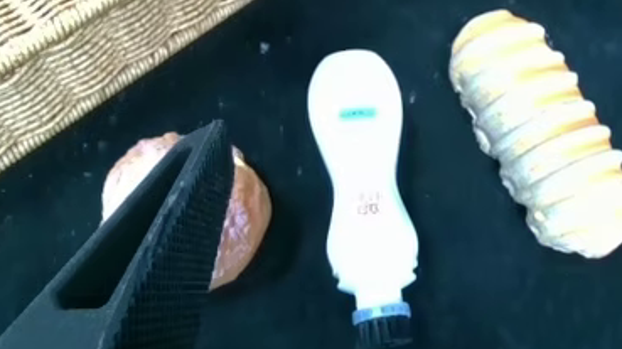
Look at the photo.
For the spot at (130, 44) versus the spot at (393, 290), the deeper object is the spot at (130, 44).
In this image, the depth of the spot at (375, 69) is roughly 281 millimeters.
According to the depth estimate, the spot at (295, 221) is 286 millimeters from the camera.
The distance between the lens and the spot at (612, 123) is 302 millimeters.
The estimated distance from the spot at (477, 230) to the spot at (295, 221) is 96 millimeters.
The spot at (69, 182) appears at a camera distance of 298 millimeters.
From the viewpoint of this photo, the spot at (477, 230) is 281 millimeters away.
